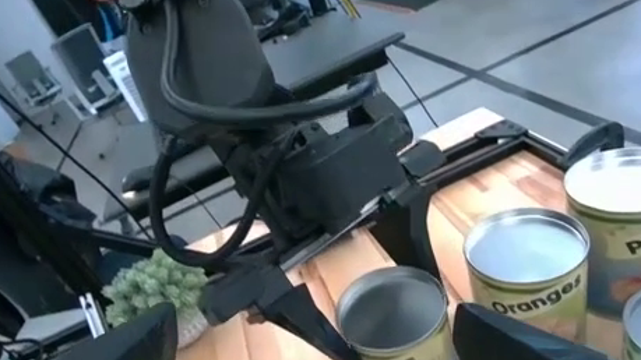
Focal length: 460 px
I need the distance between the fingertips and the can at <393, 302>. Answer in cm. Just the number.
18.1
